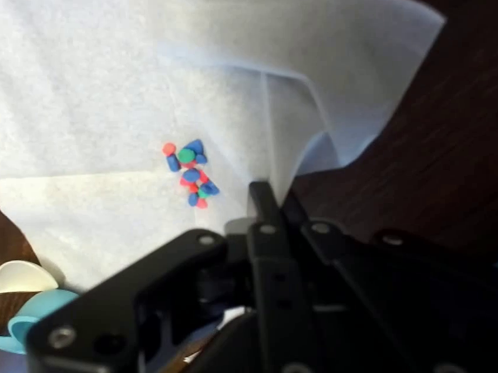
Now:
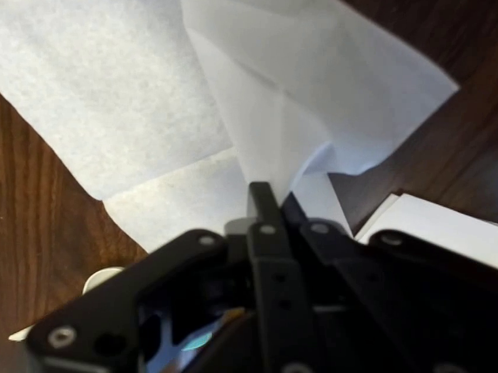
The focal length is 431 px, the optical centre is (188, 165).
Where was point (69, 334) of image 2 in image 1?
on the gripper
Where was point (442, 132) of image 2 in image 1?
hidden
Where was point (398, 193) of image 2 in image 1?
hidden
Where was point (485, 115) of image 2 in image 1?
hidden
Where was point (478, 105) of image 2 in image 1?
hidden
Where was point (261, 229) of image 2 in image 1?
on the gripper
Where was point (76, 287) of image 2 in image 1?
out of view
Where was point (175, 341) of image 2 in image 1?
on the gripper
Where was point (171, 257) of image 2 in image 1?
on the gripper
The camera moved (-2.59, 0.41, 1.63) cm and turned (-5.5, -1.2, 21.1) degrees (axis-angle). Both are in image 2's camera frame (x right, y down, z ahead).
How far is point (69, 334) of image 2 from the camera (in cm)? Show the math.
Same point in image 1: it moves with the camera, so can't triangulate
Depth ≈ 8.6 cm
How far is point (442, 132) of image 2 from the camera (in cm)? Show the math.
Same point in image 1: hidden, so can't triangulate
Depth ≈ 22.1 cm
